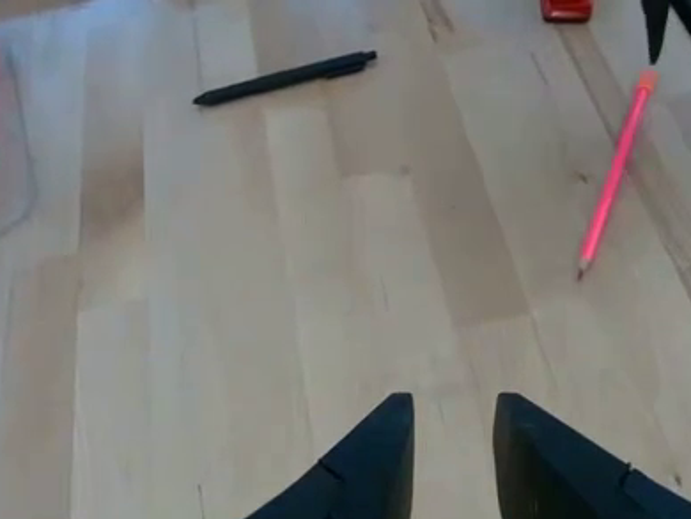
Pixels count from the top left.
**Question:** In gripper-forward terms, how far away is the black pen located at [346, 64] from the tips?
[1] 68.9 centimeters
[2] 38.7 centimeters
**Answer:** 2

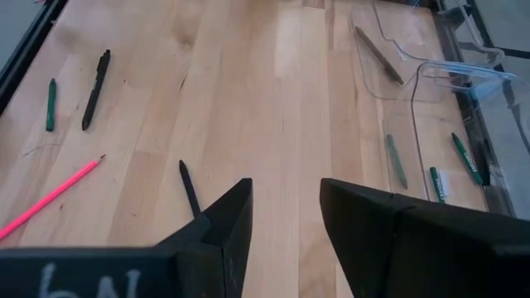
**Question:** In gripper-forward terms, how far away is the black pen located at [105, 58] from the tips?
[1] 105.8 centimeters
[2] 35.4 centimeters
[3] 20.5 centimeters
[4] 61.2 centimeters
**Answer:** 2

